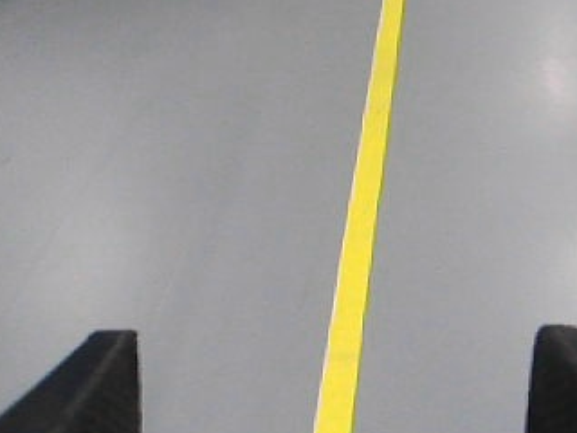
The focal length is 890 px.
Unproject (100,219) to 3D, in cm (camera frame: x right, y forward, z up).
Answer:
(-36.1, 173.8, -0.4)

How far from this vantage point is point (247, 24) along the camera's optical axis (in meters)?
2.253

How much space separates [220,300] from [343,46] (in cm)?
84.9

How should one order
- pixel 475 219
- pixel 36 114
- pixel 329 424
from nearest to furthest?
pixel 329 424
pixel 475 219
pixel 36 114

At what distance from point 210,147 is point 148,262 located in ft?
1.139

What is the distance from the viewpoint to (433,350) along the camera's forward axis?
141.5cm

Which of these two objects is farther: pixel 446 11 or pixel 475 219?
pixel 446 11

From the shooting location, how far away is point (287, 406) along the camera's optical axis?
4.485ft

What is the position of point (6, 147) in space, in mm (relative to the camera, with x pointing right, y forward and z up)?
(-605, 1949, 151)

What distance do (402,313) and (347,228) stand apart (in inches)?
9.09

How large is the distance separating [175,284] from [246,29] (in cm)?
87.9

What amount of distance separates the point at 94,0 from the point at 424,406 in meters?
1.570

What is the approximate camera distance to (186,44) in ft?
7.236

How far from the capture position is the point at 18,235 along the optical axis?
1727 millimetres

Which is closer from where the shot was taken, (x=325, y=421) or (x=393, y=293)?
(x=325, y=421)

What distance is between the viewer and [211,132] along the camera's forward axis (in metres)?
1.914

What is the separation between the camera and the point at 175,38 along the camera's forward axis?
2233mm

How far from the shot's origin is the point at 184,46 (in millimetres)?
2199

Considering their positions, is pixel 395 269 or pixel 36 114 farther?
pixel 36 114

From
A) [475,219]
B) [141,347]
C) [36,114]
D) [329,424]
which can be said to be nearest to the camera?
[329,424]

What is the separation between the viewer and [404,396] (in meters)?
1.358

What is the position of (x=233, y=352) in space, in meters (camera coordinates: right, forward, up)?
(-0.088, 1.455, -0.219)

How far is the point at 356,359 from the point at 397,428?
0.138 meters
